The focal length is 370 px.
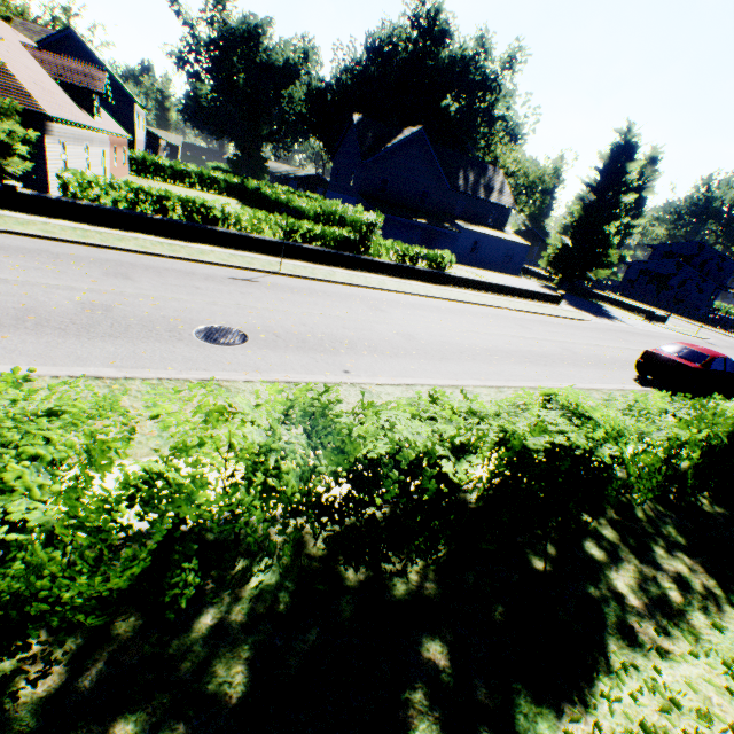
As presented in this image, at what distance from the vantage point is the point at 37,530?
2814 millimetres

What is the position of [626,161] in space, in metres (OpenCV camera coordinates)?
(25.33, -20.07, 35.78)

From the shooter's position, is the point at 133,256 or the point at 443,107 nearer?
the point at 133,256

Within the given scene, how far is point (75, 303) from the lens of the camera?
7.94 m

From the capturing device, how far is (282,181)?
70062mm

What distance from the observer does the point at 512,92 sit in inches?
2702

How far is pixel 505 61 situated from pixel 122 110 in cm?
4641

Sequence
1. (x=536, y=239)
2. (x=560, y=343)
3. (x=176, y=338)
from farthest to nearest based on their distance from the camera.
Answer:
1. (x=536, y=239)
2. (x=560, y=343)
3. (x=176, y=338)

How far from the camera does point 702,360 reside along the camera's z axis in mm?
12562

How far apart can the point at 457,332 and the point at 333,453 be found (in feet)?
37.8

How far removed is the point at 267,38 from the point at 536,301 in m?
66.3

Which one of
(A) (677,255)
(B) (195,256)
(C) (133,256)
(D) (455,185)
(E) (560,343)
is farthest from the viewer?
(A) (677,255)

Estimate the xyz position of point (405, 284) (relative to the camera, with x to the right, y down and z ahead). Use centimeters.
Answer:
(199, -425, 1903)

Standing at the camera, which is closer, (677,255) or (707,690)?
(707,690)

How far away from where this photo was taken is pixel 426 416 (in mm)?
3639

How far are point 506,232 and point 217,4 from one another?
6014 centimetres

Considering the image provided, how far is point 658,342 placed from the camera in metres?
23.0

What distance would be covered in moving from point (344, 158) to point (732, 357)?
3895 cm

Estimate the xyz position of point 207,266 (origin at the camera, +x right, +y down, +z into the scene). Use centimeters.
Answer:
(-580, -364, 1330)

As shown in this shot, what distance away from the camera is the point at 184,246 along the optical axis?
48.6 ft

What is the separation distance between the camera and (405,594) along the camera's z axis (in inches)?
148

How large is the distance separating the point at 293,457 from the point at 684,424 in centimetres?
542
